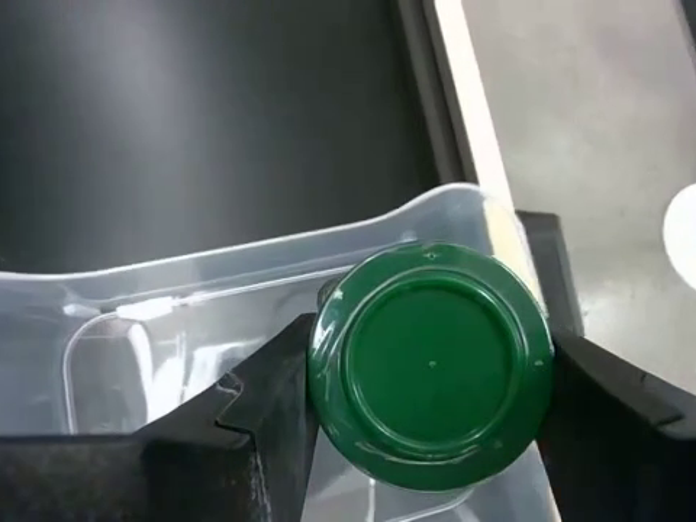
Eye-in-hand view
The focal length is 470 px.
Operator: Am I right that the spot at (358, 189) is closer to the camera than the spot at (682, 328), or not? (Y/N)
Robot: Y
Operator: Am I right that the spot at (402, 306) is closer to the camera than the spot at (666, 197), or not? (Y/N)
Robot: Y
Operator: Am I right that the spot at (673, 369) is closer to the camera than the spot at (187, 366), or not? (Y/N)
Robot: N
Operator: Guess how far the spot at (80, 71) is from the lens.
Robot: 245 millimeters
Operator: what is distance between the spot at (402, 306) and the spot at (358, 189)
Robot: 163 millimeters
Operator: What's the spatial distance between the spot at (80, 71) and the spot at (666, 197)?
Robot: 1345 millimeters
